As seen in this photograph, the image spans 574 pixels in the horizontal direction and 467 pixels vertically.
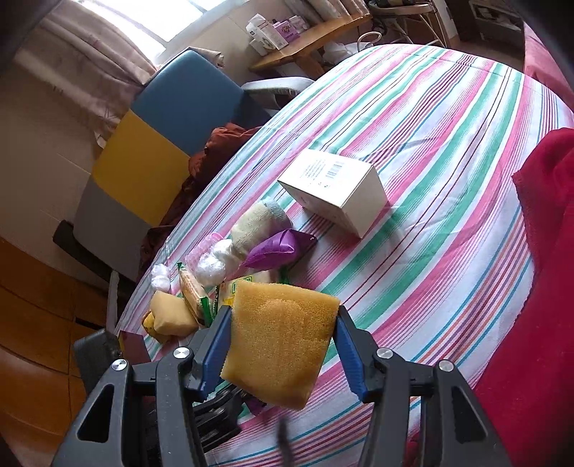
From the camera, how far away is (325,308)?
0.344ft

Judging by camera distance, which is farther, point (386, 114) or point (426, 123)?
point (386, 114)

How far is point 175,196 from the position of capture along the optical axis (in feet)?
2.928

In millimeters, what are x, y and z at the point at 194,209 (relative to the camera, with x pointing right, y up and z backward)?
(-193, 89, -450)

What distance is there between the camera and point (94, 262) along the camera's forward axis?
3.125 ft

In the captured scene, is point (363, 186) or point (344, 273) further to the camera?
point (344, 273)

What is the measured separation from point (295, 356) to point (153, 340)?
38.7 centimetres

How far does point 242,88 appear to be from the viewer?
78.2 centimetres

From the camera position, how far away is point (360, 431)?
12.1 cm

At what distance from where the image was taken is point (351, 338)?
8.4cm

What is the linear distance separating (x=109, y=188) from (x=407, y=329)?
1150 mm

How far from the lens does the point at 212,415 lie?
0.110 meters

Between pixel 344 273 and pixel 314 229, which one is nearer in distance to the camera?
pixel 344 273

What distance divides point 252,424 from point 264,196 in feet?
0.972

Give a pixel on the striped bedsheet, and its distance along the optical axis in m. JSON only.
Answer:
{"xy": [431, 180], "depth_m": 0.172}

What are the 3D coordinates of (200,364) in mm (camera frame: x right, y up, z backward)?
(-30, -41, -68)

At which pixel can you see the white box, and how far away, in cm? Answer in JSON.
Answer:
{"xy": [335, 190], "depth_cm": 17.3}

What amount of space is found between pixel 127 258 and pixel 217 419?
1160 millimetres

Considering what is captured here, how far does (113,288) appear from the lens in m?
0.886
